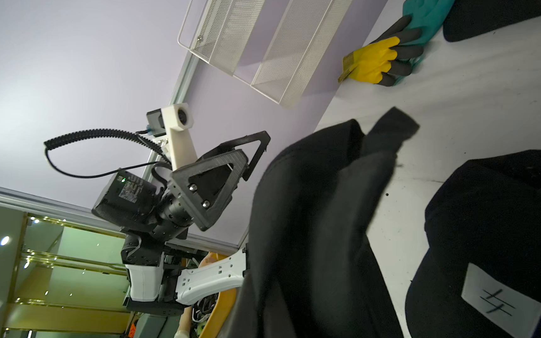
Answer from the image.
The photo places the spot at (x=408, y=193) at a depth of 15in.
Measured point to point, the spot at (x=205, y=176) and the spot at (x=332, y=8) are 17in apart.
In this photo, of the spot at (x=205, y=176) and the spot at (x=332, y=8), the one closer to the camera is the spot at (x=205, y=176).
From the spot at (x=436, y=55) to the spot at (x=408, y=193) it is 10in.
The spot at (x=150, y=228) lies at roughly 11in from the camera.
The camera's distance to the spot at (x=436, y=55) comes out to 16in.
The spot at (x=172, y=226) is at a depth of 12in.
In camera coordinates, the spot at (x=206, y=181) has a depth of 9in.
